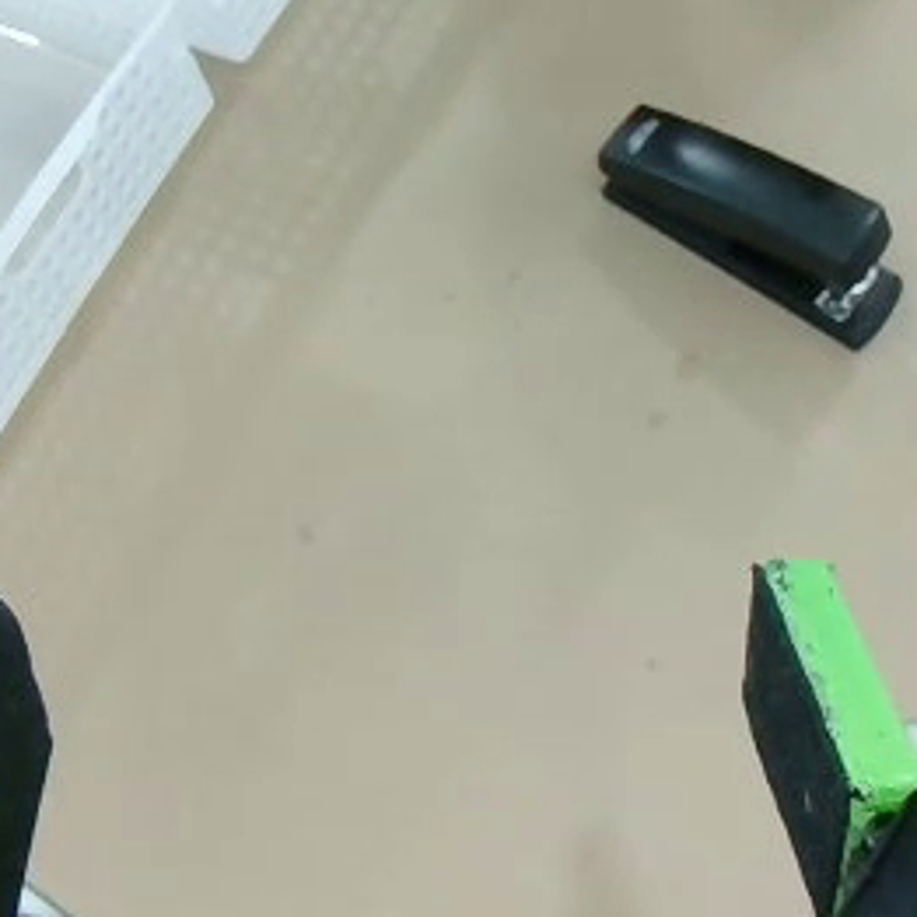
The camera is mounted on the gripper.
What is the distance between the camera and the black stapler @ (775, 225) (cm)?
approx. 42.1 cm
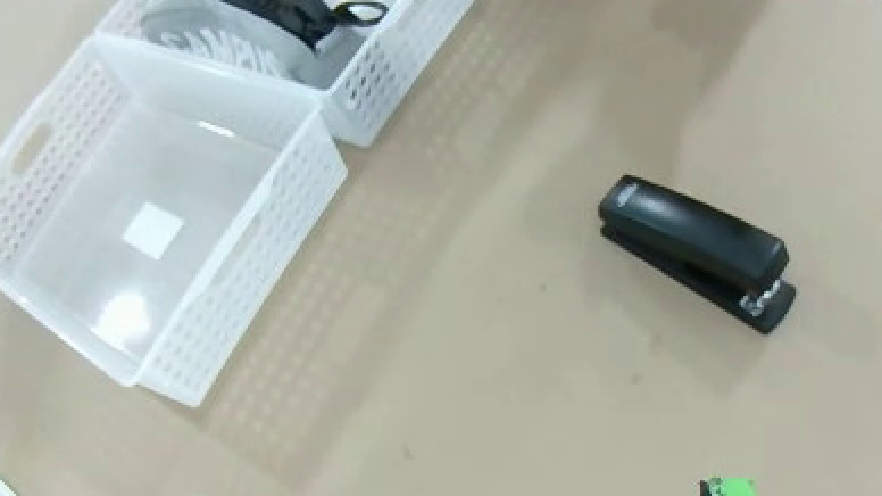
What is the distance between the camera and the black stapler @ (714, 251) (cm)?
approx. 41.9 cm
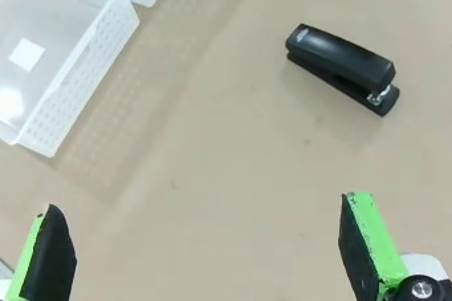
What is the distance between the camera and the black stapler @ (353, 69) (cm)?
approx. 42.2 cm
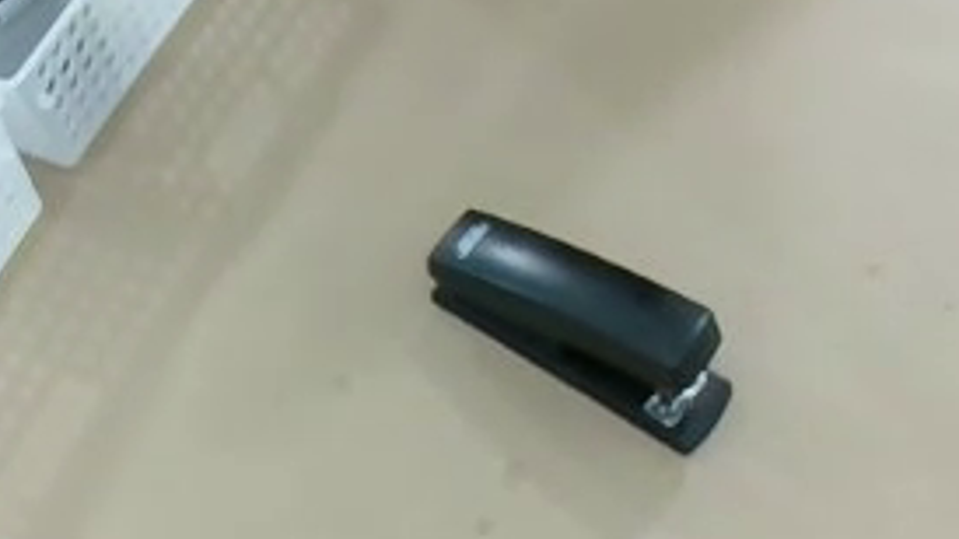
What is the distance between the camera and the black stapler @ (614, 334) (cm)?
approx. 41.8 cm
